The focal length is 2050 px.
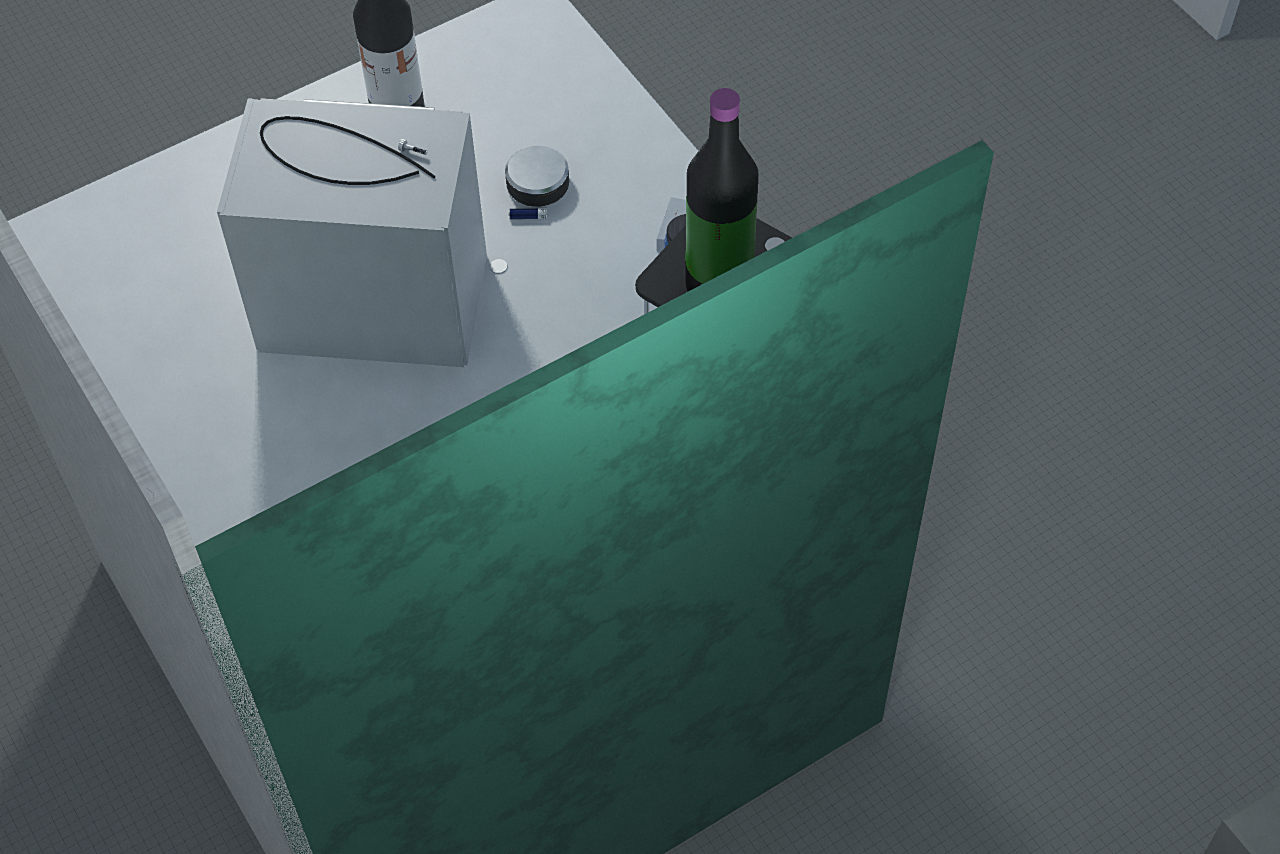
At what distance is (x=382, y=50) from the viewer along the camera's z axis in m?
2.701

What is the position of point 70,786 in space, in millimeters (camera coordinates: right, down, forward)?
(-894, 565, 3227)

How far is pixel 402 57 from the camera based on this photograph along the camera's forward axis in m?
2.724

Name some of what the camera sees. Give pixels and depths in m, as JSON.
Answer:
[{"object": "bottle", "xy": [720, 197], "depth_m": 2.138}]

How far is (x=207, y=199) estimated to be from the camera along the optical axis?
108.91 inches

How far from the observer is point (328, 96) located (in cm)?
286.7

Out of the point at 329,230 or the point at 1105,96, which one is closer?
the point at 329,230

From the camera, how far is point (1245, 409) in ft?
11.783

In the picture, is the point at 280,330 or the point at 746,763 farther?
the point at 746,763

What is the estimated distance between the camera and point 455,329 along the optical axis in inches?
100.02

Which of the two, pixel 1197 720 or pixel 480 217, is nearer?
pixel 480 217

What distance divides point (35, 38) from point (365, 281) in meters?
1.965

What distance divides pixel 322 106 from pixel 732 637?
2.812ft

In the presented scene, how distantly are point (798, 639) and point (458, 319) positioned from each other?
67.7 cm

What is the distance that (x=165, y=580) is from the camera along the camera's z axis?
2129 millimetres

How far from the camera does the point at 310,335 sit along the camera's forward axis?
2.582 meters

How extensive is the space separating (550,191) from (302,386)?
425 millimetres

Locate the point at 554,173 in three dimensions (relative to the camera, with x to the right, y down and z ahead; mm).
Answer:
(-114, -338, 2738)
